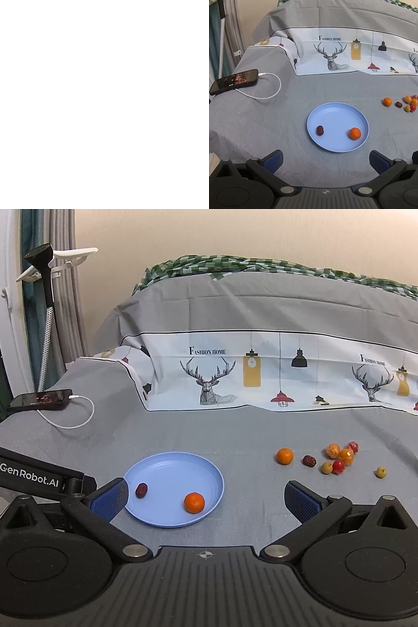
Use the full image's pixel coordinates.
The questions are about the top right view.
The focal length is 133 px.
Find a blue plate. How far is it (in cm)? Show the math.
Position in the image: (331, 114)
Endpoints: (306, 127), (368, 127)
Size in pixels = 368 - 306 = 62 px
True size ≈ 19.5 cm
Distance from the camera = focal length * true size / size in pixels = 133 * 19.5 / 62 = 41.8 cm
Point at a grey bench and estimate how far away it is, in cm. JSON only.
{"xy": [259, 125], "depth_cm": 29.1}
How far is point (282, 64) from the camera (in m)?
0.473
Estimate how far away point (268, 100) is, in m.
0.352
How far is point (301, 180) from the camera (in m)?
0.309
